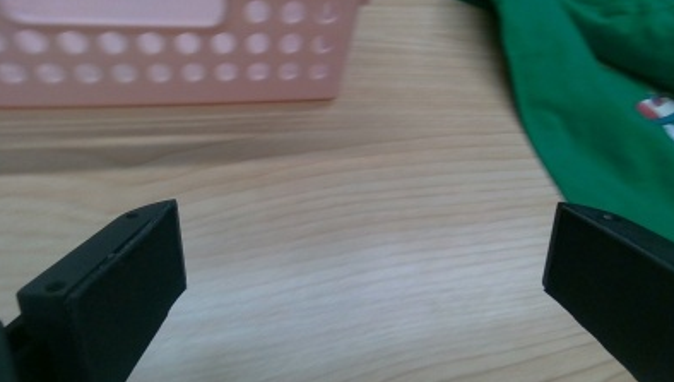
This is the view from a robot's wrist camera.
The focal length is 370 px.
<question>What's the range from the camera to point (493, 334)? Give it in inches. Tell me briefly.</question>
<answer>In this image, the depth of point (493, 334) is roughly 5.6 inches.</answer>
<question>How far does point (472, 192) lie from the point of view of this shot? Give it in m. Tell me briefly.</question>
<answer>Looking through the camera, point (472, 192) is about 0.182 meters away.</answer>
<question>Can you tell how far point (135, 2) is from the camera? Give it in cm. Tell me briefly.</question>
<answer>The distance between the lens and point (135, 2) is 24.0 centimeters.</answer>
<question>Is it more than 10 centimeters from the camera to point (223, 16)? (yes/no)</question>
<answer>yes</answer>
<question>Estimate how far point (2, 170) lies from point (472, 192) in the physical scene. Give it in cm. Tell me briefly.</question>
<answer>Measured in 3D, the distance from point (472, 192) to point (2, 170) is 21.0 centimeters.</answer>
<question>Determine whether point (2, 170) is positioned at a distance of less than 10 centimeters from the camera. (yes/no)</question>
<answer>no</answer>
